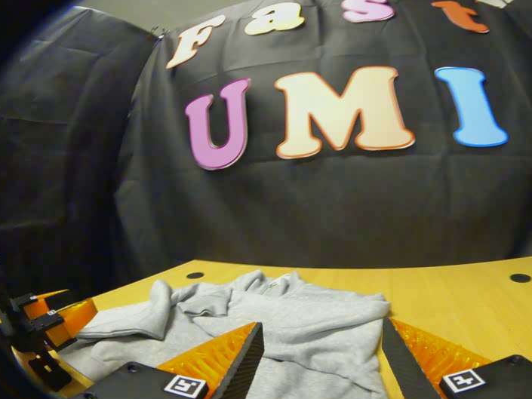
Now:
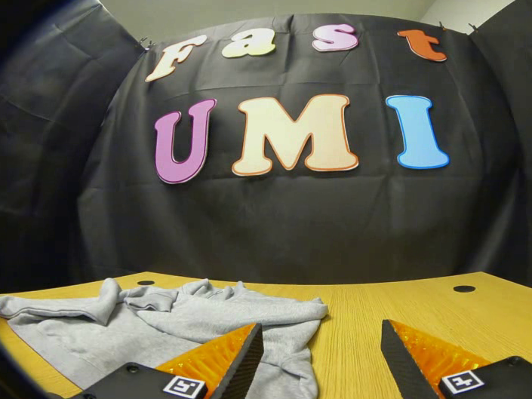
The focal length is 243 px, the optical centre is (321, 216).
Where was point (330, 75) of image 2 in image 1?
[370, 47]
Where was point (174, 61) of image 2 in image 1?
[194, 44]
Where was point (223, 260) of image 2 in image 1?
[274, 247]
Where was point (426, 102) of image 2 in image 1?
[478, 74]
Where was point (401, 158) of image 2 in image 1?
[458, 134]
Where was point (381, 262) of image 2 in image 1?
[439, 246]
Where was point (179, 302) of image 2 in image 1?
[234, 302]
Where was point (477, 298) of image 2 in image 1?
out of view
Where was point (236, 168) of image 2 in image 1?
[281, 150]
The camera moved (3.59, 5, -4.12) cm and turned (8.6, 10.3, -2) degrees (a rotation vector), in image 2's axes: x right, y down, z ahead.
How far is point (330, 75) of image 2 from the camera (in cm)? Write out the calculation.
In image 1: (370, 47)
Lens distortion: too large to triangulate
Depth by eye ≈ 74.2 cm
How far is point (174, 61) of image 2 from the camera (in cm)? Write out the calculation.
In image 1: (194, 44)
Lens distortion: too large to triangulate
Depth by eye ≈ 76.2 cm
